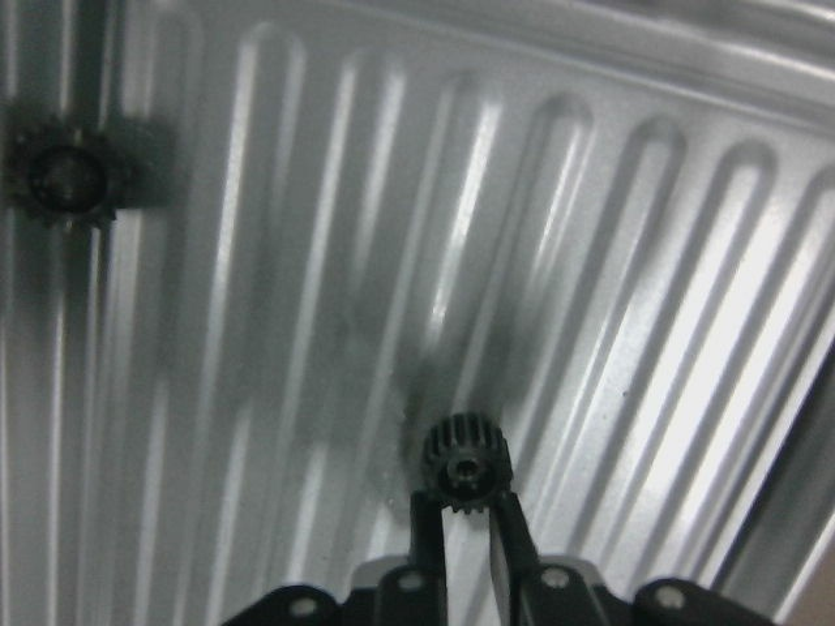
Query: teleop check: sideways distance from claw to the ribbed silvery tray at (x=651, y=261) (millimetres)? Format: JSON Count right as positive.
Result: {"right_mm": 40}
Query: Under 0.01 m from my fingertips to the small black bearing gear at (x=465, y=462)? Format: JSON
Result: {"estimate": false}
